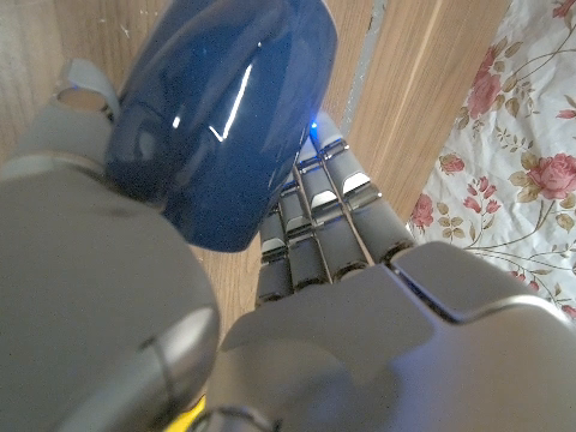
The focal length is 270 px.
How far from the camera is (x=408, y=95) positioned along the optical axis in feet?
1.197

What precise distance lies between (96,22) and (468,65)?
473 mm

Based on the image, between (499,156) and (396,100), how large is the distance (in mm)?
197

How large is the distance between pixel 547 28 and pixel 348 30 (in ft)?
0.997

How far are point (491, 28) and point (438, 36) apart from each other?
0.133 metres

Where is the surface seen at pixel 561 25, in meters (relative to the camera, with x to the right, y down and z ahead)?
(0.354, -0.226, 0.335)

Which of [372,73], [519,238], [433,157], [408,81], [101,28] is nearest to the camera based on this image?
[101,28]

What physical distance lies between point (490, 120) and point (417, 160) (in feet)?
0.383

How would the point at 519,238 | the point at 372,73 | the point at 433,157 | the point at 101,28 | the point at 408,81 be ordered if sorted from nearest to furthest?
1. the point at 101,28
2. the point at 372,73
3. the point at 408,81
4. the point at 519,238
5. the point at 433,157

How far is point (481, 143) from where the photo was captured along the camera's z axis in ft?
1.390

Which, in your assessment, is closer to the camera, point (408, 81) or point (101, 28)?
point (101, 28)

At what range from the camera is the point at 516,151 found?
0.381m

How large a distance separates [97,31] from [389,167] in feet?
1.223

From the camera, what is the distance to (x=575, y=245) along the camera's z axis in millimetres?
337

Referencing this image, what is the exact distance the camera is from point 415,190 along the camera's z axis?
0.502m

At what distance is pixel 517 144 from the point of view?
379 millimetres

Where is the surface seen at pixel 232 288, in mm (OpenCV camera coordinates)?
(-72, 88, 356)

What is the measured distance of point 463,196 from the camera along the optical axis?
1.477 ft

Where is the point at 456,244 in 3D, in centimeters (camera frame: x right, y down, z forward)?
(30.5, 4.7, 46.9)

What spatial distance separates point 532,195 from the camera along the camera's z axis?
1.207 feet

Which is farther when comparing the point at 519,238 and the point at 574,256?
the point at 519,238

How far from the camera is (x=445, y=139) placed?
0.475m

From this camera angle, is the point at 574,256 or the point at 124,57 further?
the point at 574,256
